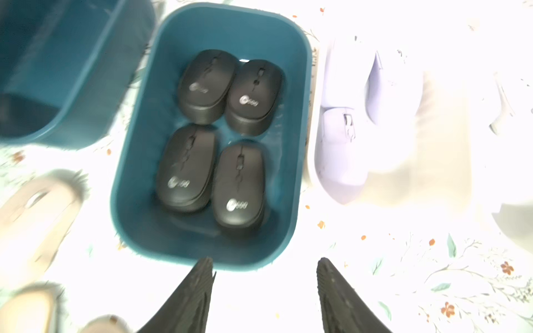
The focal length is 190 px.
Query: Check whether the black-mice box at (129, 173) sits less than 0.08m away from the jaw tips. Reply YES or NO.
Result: NO.
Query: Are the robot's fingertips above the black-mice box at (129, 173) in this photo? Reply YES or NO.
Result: NO.
